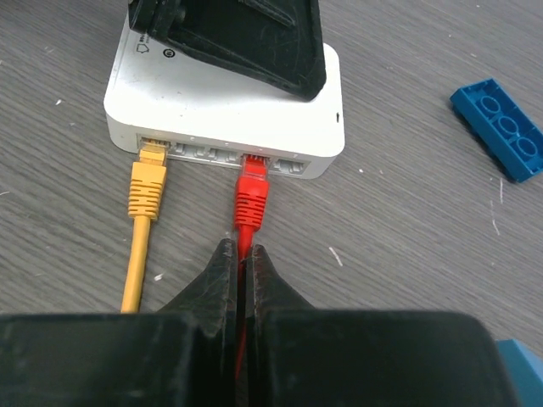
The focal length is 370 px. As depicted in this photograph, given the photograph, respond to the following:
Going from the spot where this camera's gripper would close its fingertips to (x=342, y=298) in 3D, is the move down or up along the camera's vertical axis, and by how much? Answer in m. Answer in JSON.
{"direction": "down", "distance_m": 0.020}

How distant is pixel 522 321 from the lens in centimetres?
17.5

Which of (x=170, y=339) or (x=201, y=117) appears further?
(x=201, y=117)

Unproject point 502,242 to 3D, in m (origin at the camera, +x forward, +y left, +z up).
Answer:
(0.194, -0.119, -0.020)

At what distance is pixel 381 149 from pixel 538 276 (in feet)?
0.33

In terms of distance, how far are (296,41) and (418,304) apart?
12.4 cm

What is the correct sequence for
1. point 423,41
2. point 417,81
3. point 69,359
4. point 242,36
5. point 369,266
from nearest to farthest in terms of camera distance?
1. point 69,359
2. point 242,36
3. point 369,266
4. point 417,81
5. point 423,41

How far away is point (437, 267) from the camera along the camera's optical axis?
0.579ft

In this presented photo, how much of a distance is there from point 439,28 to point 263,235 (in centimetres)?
21.9

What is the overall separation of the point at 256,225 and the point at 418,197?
93 mm

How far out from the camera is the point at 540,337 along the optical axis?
17.4 centimetres

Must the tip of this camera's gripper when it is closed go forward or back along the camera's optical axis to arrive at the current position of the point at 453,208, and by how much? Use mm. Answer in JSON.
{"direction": "forward", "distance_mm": 48}

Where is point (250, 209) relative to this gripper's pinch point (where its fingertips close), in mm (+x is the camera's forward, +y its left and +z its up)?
(3, -3, 17)

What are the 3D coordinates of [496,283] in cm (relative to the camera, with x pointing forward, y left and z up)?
(18.1, -10.8, -3.9)

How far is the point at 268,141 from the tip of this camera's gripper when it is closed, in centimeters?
4.8

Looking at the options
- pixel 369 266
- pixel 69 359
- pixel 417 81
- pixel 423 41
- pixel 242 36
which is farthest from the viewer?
pixel 423 41

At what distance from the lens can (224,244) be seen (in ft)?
0.45

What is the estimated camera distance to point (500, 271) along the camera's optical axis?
18.6cm

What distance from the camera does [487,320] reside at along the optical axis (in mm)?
171

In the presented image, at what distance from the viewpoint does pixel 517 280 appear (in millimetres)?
186

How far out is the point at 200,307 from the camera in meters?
0.08

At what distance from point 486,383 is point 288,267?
12.5cm

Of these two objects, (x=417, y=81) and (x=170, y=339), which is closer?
(x=170, y=339)

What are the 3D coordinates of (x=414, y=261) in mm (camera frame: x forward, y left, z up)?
(175, -66, -27)

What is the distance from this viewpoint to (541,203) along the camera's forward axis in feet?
0.71

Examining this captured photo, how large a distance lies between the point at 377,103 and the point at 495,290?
4.58 inches

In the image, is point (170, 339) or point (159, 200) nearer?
point (170, 339)
